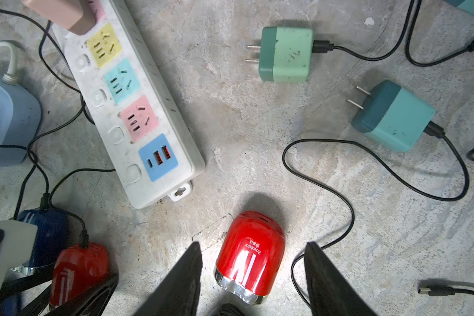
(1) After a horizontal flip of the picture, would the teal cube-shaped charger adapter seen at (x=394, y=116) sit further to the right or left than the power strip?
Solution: left
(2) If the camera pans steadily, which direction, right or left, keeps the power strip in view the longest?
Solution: left
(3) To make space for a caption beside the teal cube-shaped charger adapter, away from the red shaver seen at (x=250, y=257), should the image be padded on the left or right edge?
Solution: right
